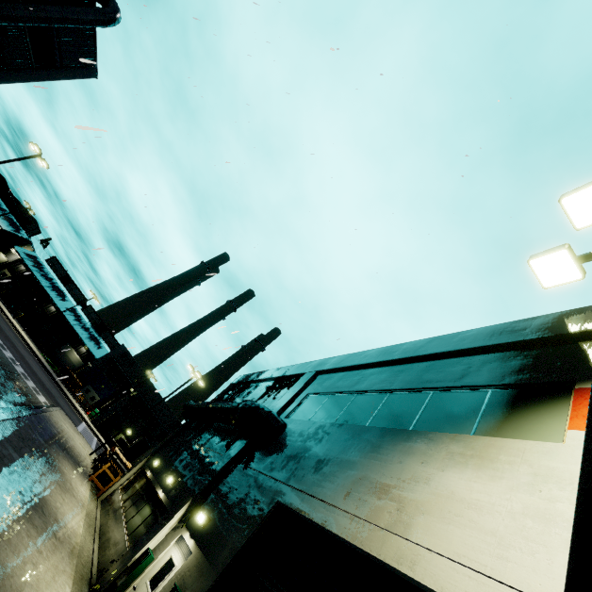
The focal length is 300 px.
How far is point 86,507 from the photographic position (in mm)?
13424

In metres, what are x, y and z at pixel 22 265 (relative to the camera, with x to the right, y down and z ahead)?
(-51.16, -5.70, 56.63)

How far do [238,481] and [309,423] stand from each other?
290cm

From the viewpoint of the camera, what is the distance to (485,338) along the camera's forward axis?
7973 mm

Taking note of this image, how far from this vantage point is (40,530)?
8.19 meters

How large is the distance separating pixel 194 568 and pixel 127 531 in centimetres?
657

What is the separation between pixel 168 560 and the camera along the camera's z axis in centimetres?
832

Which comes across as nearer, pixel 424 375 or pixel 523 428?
pixel 523 428

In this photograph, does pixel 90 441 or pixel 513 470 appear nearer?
pixel 513 470

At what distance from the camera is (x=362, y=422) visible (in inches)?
341

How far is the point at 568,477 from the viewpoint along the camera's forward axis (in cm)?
419

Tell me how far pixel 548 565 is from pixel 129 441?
53074mm

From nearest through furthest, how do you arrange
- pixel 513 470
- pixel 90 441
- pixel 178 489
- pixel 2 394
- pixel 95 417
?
pixel 513 470
pixel 178 489
pixel 2 394
pixel 90 441
pixel 95 417

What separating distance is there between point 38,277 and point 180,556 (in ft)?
203

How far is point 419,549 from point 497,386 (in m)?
3.79

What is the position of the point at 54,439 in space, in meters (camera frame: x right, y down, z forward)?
(-13.21, 7.87, 16.52)

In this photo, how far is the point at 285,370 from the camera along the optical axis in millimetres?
17206

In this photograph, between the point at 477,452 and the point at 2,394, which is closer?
the point at 477,452

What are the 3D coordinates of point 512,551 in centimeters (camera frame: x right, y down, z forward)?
(277, 328, 384)

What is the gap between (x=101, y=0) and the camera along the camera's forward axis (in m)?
19.6

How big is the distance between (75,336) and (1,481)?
198ft

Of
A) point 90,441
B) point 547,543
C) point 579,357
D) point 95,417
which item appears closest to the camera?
point 547,543

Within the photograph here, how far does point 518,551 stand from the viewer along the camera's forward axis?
380 cm
